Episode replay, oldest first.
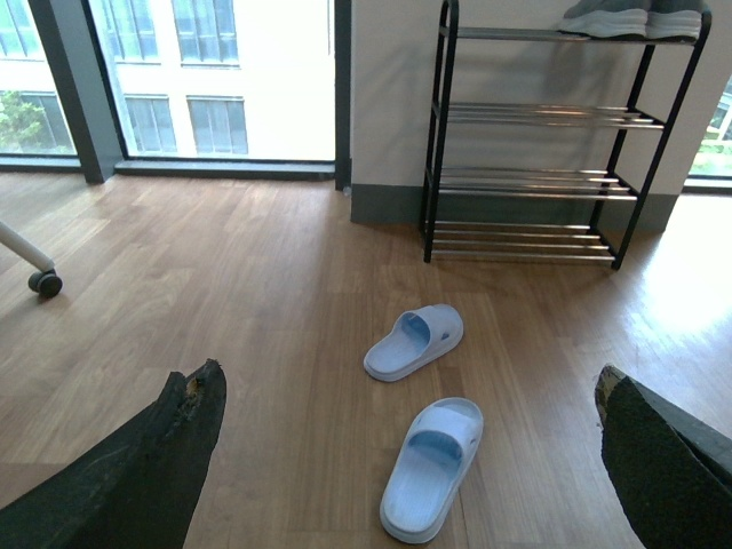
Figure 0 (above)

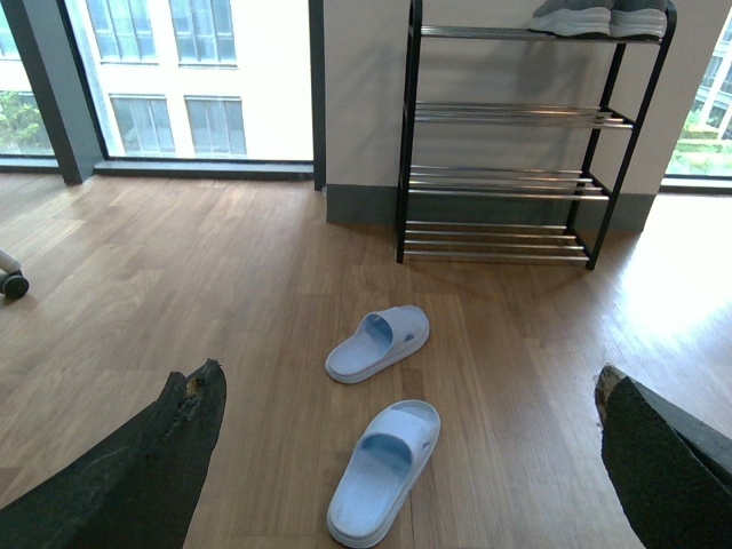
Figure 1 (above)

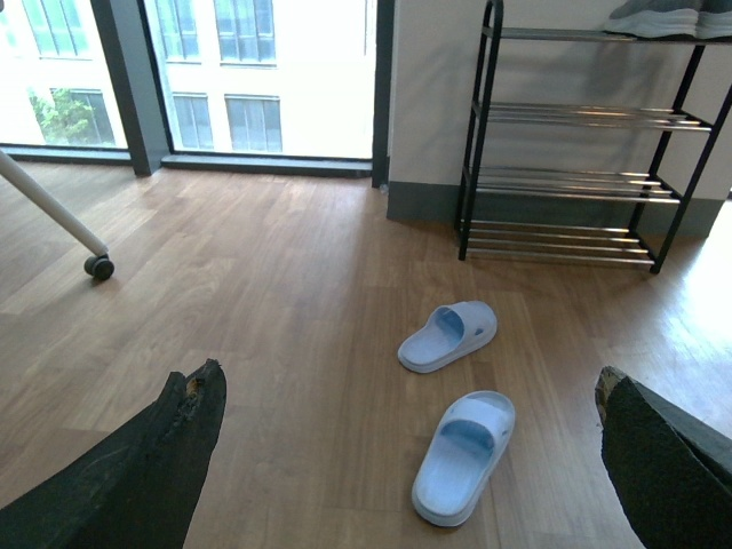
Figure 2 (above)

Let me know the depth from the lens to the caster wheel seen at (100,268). Around 106cm.
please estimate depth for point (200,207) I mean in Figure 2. Around 142cm.
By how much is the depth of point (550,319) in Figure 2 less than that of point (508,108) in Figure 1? 19cm.
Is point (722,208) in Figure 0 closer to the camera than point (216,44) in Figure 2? Yes.
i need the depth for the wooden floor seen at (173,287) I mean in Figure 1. Around 104cm.
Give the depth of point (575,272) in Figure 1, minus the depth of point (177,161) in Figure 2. -62cm.
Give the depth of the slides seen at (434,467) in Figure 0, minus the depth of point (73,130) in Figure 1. -101cm.
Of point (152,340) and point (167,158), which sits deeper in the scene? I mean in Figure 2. Point (167,158).
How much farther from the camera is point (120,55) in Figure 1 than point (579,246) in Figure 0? 43cm.
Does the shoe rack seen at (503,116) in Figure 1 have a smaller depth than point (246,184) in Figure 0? Yes.
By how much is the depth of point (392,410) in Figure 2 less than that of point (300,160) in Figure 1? 103cm.
